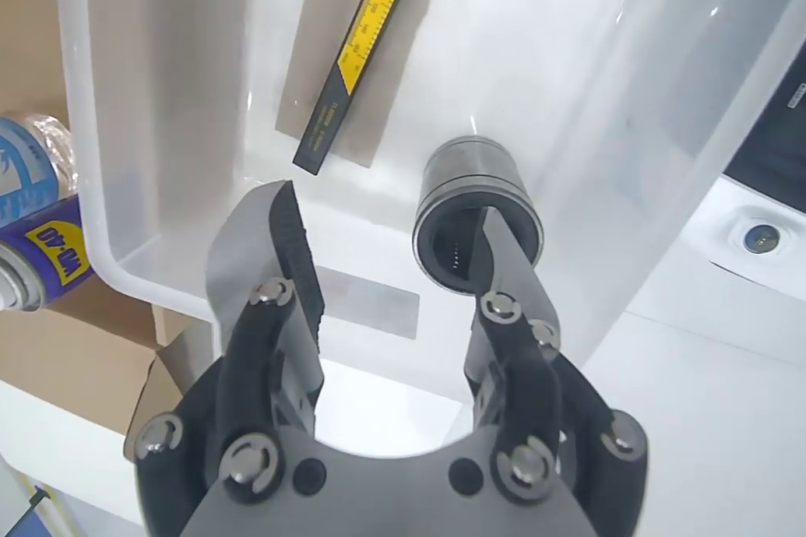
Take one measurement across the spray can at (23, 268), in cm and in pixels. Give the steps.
True size: about 4.3 cm
Opposite edges: (4, 226), (42, 308)
Apparent size = sqrt((42 - 4)^2 + (308 - 226)^2) = 90 px
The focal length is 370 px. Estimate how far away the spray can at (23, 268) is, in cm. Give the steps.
Distance from the camera = focal length * true size / apparent size = 370 * 4.3 / 90 = 17.7 cm
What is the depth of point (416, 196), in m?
0.218
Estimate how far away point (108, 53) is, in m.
0.118
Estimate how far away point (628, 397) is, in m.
1.155
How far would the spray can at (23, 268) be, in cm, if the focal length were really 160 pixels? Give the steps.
Distance from the camera = focal length * true size / apparent size = 160 * 4.3 / 90 = 7.6 cm
